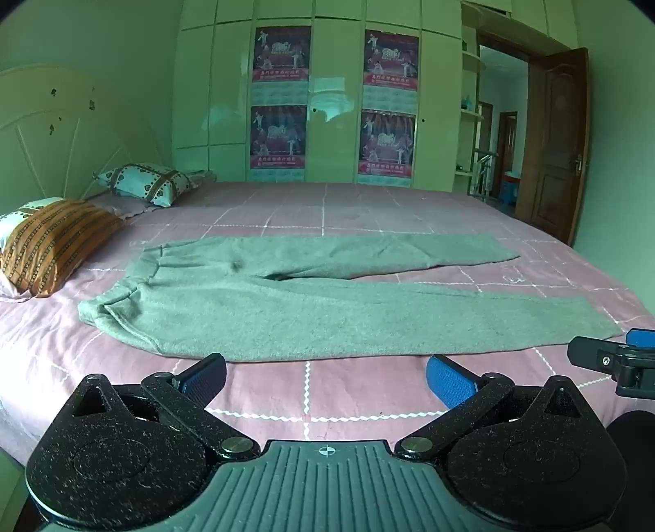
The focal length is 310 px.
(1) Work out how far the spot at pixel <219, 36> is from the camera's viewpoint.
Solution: 148.2 cm
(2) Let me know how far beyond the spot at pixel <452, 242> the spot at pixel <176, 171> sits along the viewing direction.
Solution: 38.4 cm
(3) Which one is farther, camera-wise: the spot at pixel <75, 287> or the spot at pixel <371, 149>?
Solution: the spot at pixel <371, 149>
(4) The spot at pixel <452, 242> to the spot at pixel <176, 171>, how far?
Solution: 109.1 cm
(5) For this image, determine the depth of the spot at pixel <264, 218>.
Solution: 84.5 cm
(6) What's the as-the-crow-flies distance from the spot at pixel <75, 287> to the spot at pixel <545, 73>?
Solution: 350.7 cm
